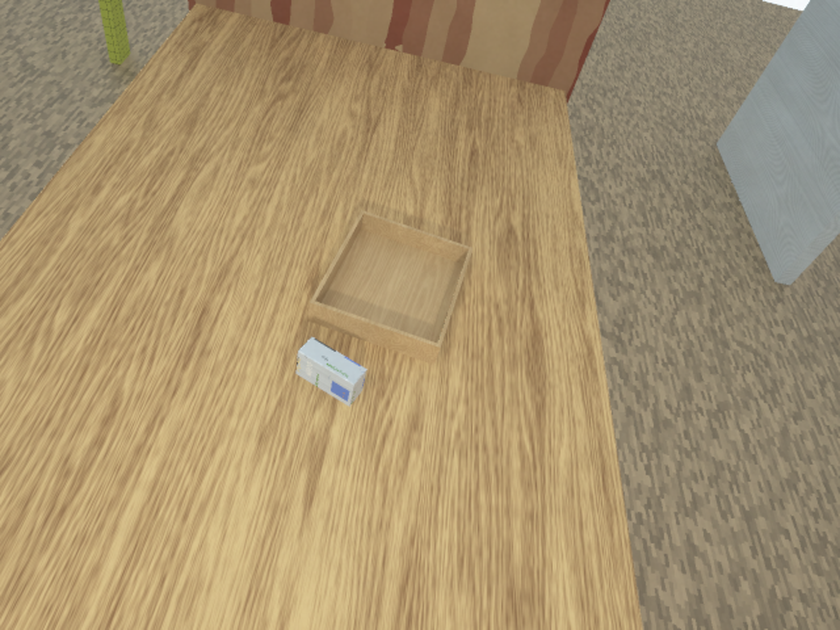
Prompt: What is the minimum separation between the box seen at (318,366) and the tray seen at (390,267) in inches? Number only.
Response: 1.5

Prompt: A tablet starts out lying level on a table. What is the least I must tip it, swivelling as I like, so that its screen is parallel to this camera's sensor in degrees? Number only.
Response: 42

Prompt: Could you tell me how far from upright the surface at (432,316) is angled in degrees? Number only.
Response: 90

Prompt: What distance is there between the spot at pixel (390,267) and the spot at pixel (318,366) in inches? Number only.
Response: 6.3

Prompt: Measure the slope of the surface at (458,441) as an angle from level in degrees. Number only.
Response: 0

